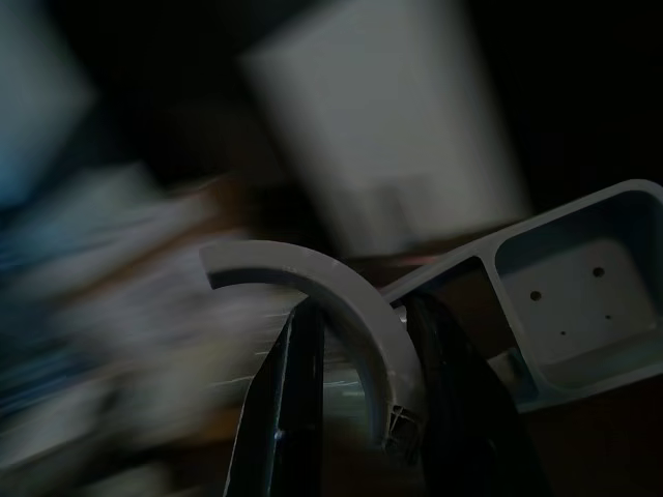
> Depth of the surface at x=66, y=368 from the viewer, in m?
It's roughly 0.83m from the lens.
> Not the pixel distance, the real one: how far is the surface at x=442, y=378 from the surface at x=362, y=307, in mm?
I get 20mm.
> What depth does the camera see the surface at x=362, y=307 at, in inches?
3in, roughly.
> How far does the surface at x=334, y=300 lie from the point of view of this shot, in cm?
The depth is 9cm.
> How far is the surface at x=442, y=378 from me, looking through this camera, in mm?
It's roughly 73mm from the lens.
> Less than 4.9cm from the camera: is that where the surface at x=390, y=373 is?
Nope
